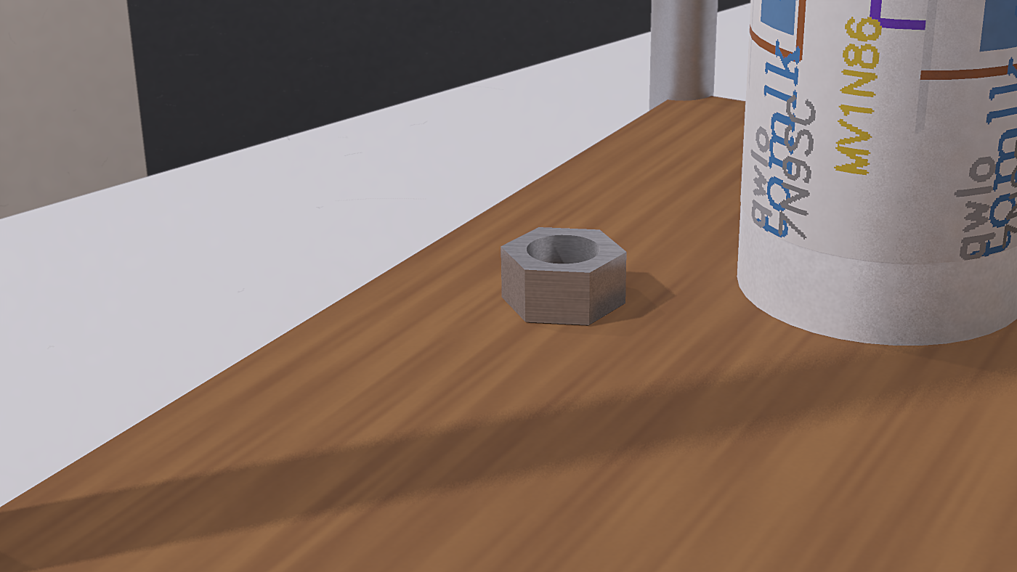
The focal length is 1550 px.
How far is the nut located at [561, 283] from me, looking through this camera? Reply in plain English.

Estimated at 264 millimeters.

What's the z-distance of the surface at [541, 279] from the camera? Reply in plain English.

Its depth is about 264 millimeters.

So how far away from us is the surface at [598, 251] in this picture? Reply in plain English.

274 millimeters or so.

